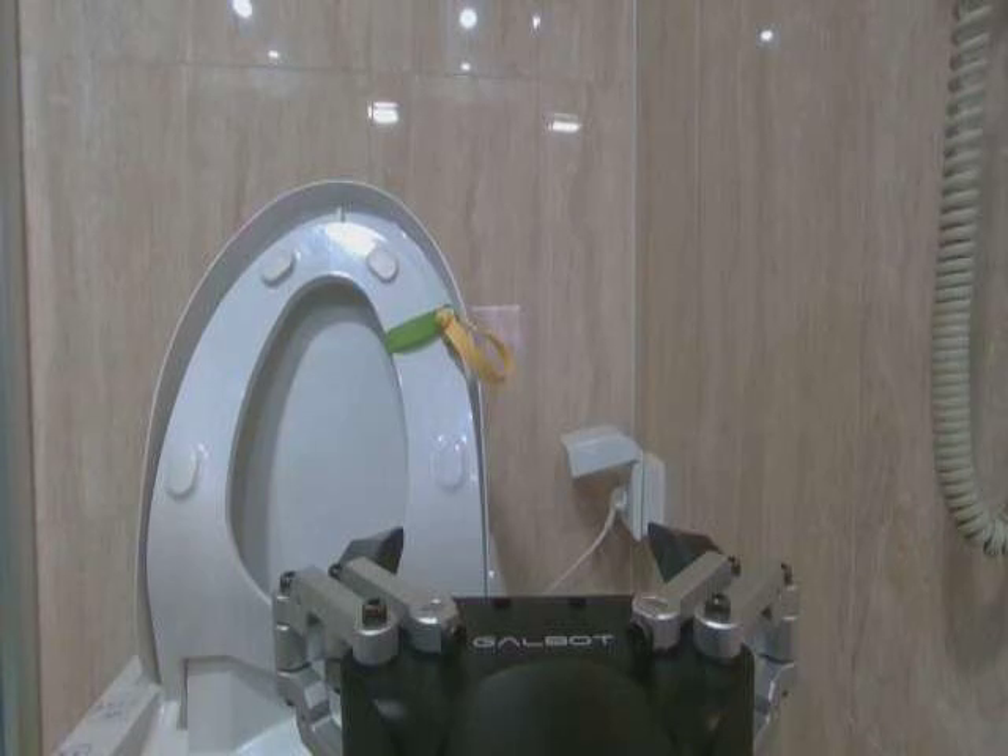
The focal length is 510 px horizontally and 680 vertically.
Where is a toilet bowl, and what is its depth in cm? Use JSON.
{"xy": [300, 440], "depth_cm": 63.3}
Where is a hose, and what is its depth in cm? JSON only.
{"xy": [982, 526], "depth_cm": 28.8}
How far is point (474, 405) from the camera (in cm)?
59.8
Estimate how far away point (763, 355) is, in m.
0.55
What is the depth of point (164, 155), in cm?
88.8
